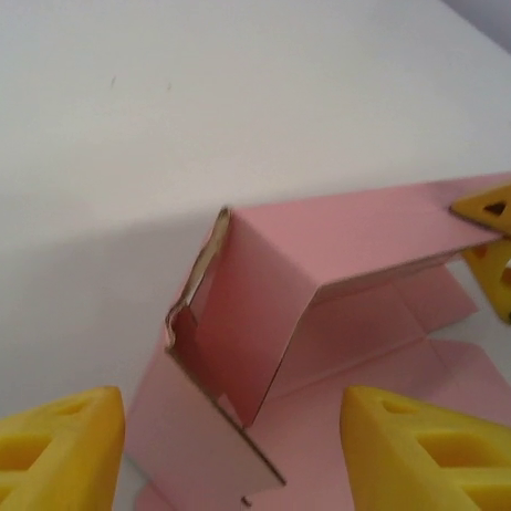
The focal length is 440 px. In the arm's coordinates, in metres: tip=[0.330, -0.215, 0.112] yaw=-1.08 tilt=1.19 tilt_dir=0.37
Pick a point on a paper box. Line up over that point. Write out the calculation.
Paper box: pixel (291, 279)
Where the gripper would land: (170, 487)
Error right in the picture ≈ 0.006 m
Error up in the picture ≈ 0.023 m
Picture right, in the arm's axes = (cos(yaw), sin(yaw)) = (cos(-1.08), sin(-1.08)) = (0.471, -0.882)
Picture up, in the arm's axes = (-sin(yaw), cos(yaw)) = (0.882, 0.471)
Move = error right · picture right + error up · picture up = 0.006 · (0.471, -0.882) + 0.023 · (0.882, 0.471) = (0.023, 0.006) m
Goal = tip + move = (0.330, -0.215) + (0.023, 0.006) = (0.353, -0.209) m
Distance to move = √(0.023² + 0.006²) = 0.024 m
Lined up before moving (within 0.02 m)? 0.024 ≥ 0.02, so no
